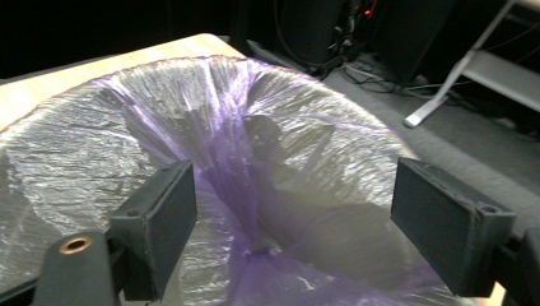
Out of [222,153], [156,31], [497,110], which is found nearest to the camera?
[222,153]

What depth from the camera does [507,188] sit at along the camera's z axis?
4.492ft

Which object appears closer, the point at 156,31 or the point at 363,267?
the point at 363,267

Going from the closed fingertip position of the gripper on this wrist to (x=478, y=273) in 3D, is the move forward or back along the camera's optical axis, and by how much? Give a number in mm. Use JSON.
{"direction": "back", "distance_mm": 46}

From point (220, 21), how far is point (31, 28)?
0.820 metres

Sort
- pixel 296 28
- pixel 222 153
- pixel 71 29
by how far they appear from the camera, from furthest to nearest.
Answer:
pixel 296 28 > pixel 71 29 > pixel 222 153

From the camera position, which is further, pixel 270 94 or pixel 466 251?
pixel 270 94

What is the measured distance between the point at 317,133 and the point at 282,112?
28mm

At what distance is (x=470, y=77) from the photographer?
1.590 m

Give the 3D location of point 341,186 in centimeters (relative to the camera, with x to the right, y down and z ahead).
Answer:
(4.2, 1.9, 15.9)

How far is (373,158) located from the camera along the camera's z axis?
0.156 meters

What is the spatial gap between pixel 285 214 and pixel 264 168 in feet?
0.113

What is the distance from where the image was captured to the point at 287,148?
0.582 ft

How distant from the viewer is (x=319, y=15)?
1.454 meters

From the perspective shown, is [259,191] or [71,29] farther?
[71,29]

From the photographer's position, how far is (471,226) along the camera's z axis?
2.56 inches

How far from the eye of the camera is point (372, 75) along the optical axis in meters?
1.856

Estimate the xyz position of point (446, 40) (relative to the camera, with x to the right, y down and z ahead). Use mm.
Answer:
(976, -622, 1515)

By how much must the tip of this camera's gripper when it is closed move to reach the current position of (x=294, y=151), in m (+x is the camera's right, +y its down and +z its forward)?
(0.007, -0.008, 0.063)

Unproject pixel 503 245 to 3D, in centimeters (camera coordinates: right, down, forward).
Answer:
(5.4, 2.1, 6.4)

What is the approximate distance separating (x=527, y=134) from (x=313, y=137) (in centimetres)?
218.9

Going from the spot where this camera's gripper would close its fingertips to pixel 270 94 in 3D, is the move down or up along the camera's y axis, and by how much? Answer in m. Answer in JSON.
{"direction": "up", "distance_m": 0.046}

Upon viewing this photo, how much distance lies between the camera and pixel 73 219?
122 mm

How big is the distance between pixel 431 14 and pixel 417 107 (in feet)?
1.760

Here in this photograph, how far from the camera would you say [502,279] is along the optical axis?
0.063m

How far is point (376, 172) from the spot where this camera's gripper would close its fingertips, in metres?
0.064

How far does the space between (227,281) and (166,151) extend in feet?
0.265
